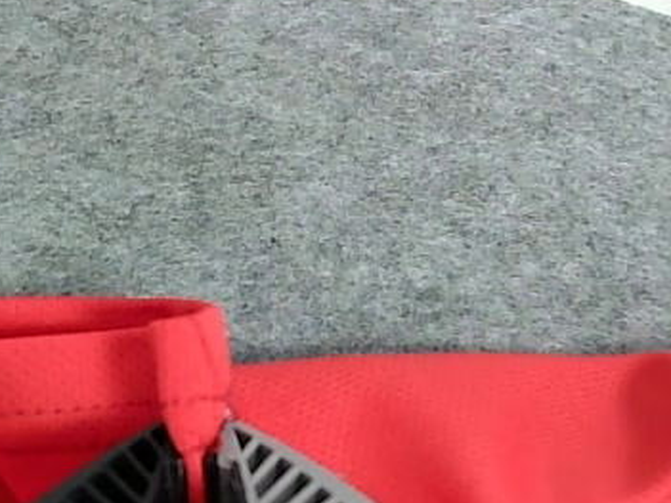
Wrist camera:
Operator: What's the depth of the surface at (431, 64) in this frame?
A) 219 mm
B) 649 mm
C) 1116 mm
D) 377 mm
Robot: A)
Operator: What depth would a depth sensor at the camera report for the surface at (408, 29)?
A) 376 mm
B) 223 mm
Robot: B)
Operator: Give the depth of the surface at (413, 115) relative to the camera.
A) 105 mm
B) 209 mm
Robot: B)
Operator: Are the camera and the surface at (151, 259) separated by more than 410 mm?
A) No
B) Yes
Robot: A)
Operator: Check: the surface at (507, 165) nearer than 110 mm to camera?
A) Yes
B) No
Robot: B)
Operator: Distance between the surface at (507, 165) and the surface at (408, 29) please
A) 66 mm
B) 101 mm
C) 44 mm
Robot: C)
